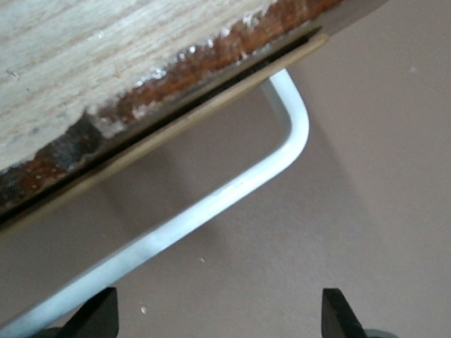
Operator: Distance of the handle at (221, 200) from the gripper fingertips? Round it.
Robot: About 6 cm straight-line.
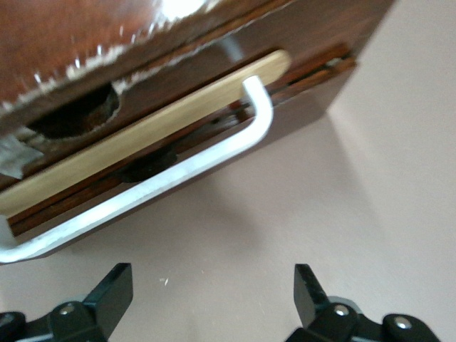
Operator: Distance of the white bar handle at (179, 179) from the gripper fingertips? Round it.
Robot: About 7 cm straight-line.
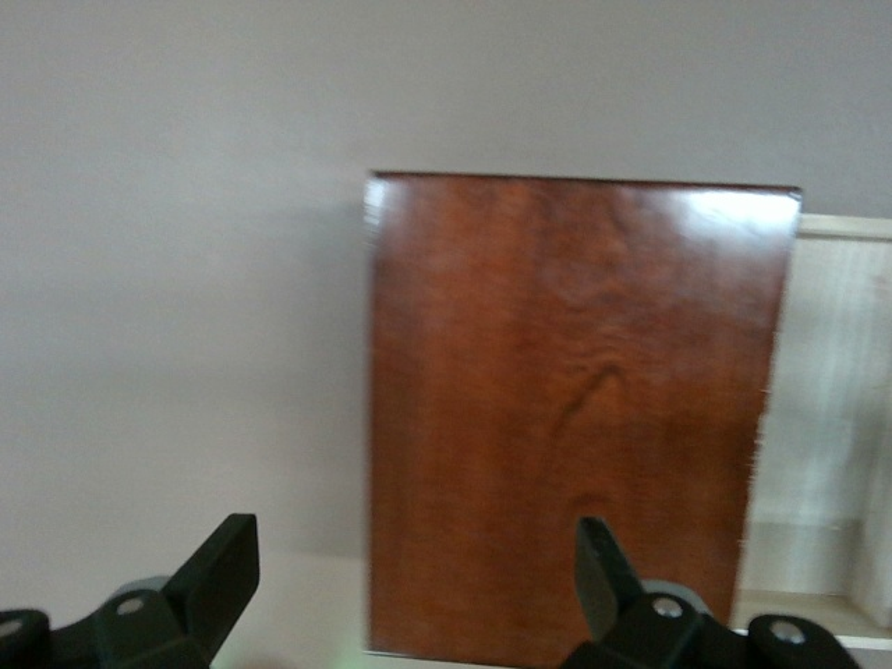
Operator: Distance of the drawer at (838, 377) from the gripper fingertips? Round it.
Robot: About 41 cm straight-line.
